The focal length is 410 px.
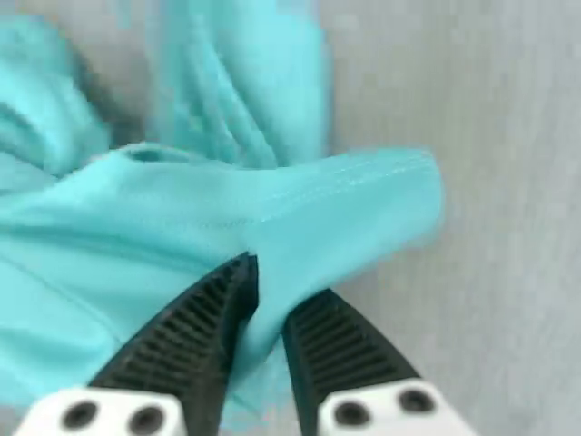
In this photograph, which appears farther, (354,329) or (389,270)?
(389,270)

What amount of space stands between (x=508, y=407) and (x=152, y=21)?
276mm

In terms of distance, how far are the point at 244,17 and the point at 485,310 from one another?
0.190 metres

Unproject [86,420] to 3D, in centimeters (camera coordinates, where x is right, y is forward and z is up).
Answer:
(-3.5, 7.3, -3.7)

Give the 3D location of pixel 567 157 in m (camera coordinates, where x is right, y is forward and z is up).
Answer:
(0.148, 0.217, 0.029)

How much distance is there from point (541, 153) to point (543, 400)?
5.95 inches

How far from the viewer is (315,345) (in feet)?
0.313

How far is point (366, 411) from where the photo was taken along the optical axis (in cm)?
7.4

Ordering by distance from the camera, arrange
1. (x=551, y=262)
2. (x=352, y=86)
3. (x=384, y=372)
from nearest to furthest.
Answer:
(x=384, y=372) < (x=352, y=86) < (x=551, y=262)

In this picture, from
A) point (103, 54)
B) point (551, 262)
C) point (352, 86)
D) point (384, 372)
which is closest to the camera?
point (384, 372)

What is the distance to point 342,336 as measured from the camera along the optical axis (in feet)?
0.319

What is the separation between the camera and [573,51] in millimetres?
204

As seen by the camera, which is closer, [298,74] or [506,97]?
[298,74]

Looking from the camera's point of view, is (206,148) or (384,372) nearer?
(384,372)

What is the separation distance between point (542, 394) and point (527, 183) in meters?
0.133

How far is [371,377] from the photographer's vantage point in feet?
0.278

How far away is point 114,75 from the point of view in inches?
6.30

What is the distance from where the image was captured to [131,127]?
162mm

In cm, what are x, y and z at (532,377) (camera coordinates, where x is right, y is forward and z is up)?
(14.6, 24.3, -9.7)

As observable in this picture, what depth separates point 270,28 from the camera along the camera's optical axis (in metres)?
0.162

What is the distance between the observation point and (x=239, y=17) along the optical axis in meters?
0.160

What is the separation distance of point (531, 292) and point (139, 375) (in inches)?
8.73

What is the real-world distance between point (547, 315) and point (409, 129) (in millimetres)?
142
